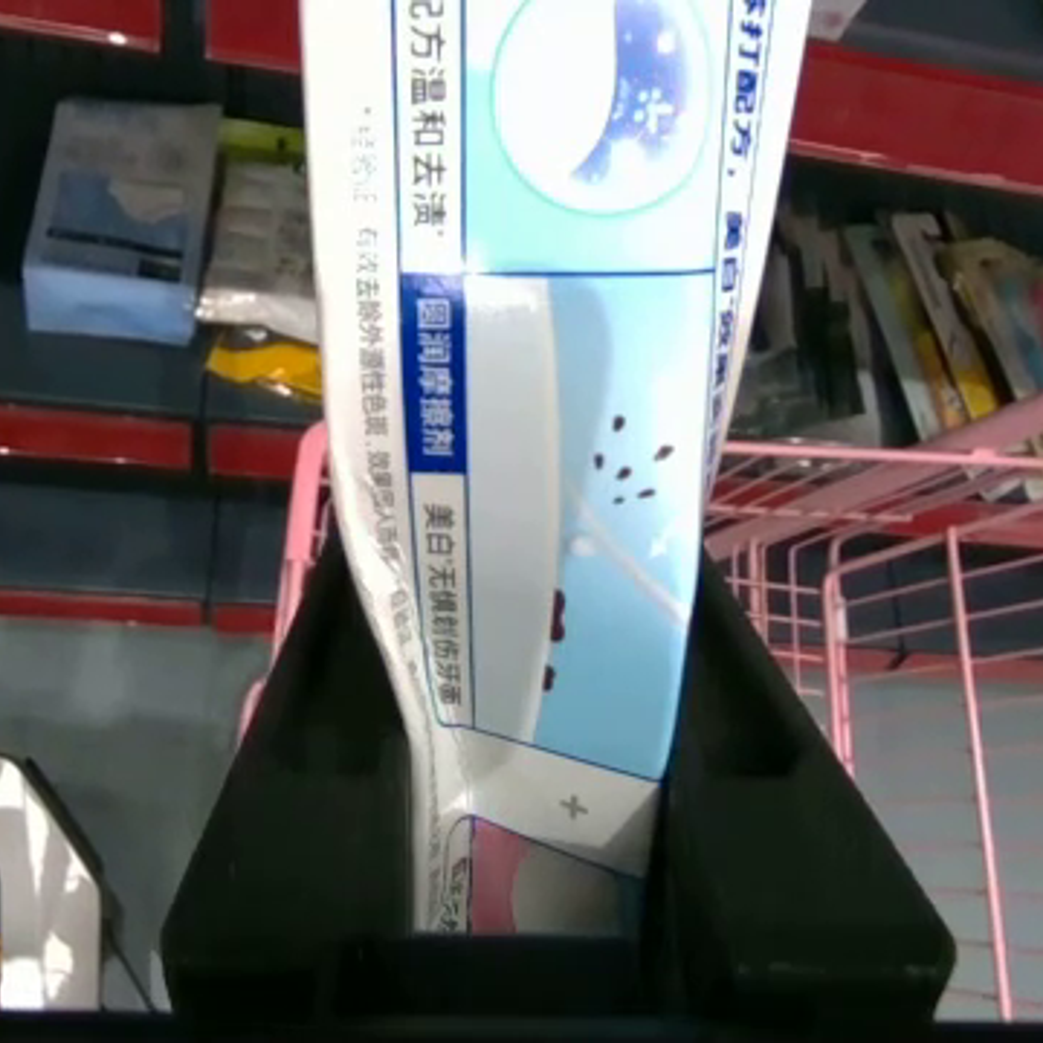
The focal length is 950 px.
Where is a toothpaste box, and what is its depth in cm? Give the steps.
Pixel: (126, 186)
Edge pixels: (35, 210), (205, 227)
Size in pixels = √((205 - 35)² + (227 - 210)²) = 171 px
Physical size ≈ 11.2 cm
Distance = focal length · physical size / size in pixels = 950 · 11.2 / 171 = 62.2 cm
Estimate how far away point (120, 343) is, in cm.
65.9
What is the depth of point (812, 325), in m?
0.736
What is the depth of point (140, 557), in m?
1.030
